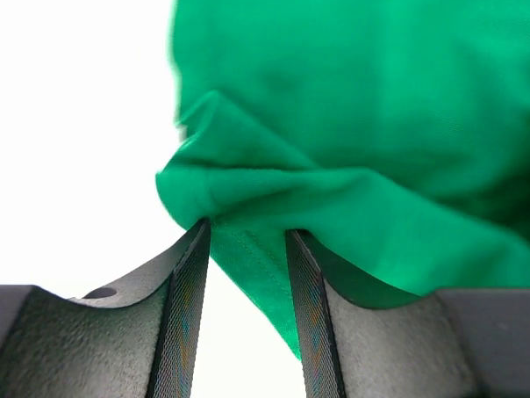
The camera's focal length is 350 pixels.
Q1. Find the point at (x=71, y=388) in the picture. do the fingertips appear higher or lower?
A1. In the picture, the fingertips appear higher than the point at (x=71, y=388).

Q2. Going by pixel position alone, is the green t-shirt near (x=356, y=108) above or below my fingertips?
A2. In the 2D image, the green t-shirt near (x=356, y=108) is above the fingertips.

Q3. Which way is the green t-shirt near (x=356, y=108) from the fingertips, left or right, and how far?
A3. Best guess: 4.3 centimeters to the right.

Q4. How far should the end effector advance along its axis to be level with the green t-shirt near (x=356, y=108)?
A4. Approx. 2.5 centimeters.

